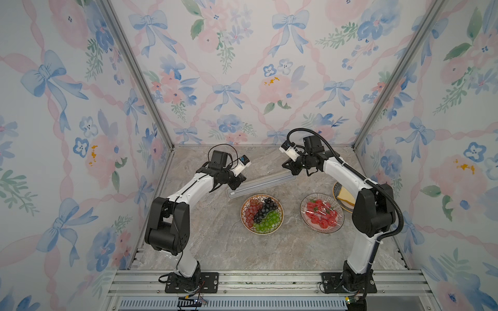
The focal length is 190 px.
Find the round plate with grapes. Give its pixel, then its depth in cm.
(260, 212), 90.1 cm
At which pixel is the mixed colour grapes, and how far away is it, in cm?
(260, 212), 90.2 cm
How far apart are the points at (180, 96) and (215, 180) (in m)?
0.587
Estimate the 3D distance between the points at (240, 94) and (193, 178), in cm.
57.6
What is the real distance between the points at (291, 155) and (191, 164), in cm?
61.1
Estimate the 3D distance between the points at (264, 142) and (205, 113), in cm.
41.1
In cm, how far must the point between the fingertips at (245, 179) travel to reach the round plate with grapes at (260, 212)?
16.9
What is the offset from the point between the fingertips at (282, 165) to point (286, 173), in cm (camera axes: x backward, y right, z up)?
-3.7, 2.4, -4.0
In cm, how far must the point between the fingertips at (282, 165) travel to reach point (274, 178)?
8.0
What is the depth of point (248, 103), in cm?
104.6
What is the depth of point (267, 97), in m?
1.021
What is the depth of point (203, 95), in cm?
100.8
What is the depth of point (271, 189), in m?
1.034
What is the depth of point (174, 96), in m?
1.009
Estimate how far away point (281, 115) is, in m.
1.103
